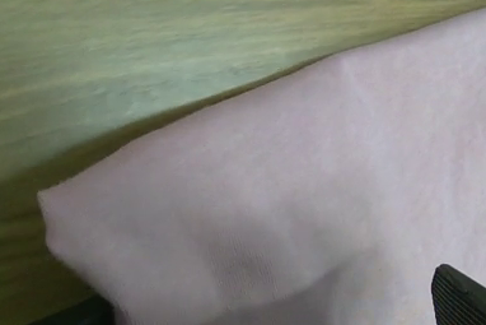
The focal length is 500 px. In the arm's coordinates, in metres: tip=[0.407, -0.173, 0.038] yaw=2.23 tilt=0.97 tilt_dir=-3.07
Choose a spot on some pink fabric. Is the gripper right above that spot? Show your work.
Pink fabric: at (266, 238)
Where the gripper would land: (288, 274)
Gap right in the image ≈ -0.007 m
Gap up in the image ≈ 0.012 m
Image right, in the arm's axes = (cos(yaw), sin(yaw)) = (cos(2.23), sin(2.23)) = (-0.612, 0.790)
Image up, in the arm's axes = (-sin(yaw), cos(yaw)) = (-0.790, -0.612)
Move = gap right × image right + gap up × image up = -0.007 × (-0.612, 0.790) + 0.012 × (-0.790, -0.612) = (-0.005, -0.013) m
Goal = tip + move = (0.407, -0.173) + (-0.005, -0.013) = (0.402, -0.186) m
Length of the move = √((-0.005)² + (-0.013)²) = 0.014 m
Lined up (within 0.02 m)? 0.014 < 0.02, so yes
